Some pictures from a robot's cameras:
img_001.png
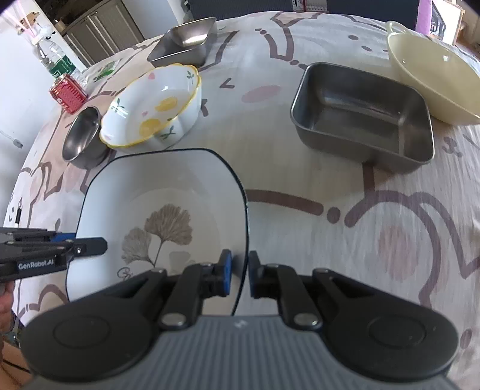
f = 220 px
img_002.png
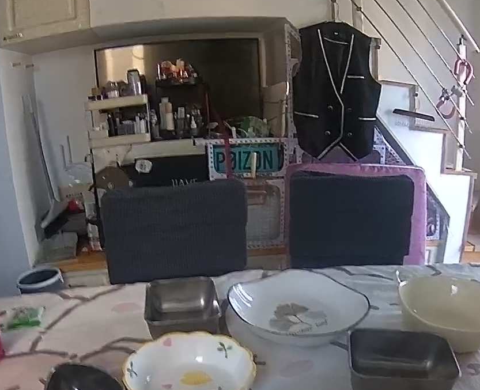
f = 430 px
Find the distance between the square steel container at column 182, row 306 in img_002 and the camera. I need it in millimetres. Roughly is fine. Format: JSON {"answer_mm": 671}
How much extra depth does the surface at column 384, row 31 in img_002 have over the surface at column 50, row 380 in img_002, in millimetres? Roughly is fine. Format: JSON {"answer_mm": 1778}
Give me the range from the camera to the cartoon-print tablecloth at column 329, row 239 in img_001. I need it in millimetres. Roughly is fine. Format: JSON {"answer_mm": 178}
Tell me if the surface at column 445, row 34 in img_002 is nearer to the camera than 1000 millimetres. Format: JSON {"answer": false}
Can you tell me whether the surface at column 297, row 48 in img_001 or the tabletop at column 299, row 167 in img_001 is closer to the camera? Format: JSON {"answer": "tabletop at column 299, row 167 in img_001"}
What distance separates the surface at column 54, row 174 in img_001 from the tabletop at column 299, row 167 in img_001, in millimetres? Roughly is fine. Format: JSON {"answer_mm": 452}
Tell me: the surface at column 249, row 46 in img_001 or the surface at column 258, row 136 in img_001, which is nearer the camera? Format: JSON {"answer": "surface at column 258, row 136 in img_001"}
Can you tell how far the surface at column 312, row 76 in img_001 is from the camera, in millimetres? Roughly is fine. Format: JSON {"answer_mm": 217}
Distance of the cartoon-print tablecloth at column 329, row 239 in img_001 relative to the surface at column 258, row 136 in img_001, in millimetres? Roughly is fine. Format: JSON {"answer_mm": 131}
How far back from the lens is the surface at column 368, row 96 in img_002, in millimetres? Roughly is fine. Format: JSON {"answer_mm": 2176}
